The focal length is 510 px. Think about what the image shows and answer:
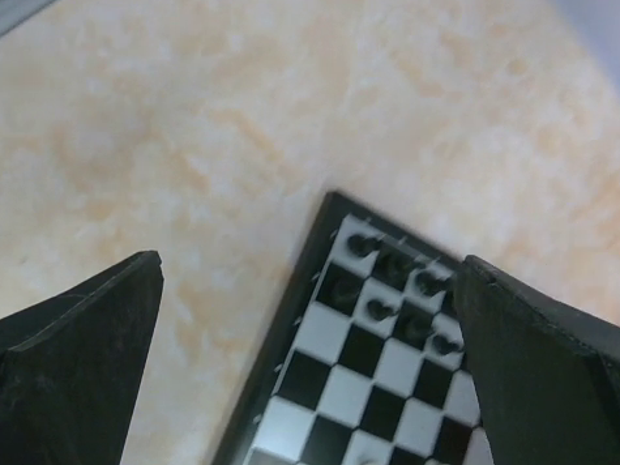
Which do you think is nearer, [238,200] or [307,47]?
[238,200]

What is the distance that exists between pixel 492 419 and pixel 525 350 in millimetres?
28

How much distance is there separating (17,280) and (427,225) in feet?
0.939

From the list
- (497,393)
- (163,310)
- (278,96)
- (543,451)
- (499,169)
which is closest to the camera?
(543,451)

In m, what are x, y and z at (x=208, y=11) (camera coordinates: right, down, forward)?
(-0.071, -0.155, 0.346)

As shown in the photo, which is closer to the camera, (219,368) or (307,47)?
(219,368)

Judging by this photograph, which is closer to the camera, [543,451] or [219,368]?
[543,451]

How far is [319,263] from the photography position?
34.7cm

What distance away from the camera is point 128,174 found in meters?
0.318

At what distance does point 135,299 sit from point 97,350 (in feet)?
0.078

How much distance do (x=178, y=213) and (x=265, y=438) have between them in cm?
15.1

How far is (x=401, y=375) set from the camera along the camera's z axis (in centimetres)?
36.4

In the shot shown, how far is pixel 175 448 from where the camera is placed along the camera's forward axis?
0.317 meters

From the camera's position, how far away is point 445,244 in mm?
409

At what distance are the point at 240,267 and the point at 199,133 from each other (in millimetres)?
93

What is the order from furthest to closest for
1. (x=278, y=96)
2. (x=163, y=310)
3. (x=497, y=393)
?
(x=278, y=96), (x=163, y=310), (x=497, y=393)

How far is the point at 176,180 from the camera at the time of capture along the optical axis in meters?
0.330

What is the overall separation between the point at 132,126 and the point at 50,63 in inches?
2.40

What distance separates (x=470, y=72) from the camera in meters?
0.435

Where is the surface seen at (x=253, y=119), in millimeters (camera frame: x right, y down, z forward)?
(-39, -79, 354)

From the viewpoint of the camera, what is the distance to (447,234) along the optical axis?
410mm

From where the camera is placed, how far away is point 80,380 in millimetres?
100

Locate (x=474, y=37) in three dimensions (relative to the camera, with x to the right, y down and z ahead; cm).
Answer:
(14.5, -17.2, 44.1)
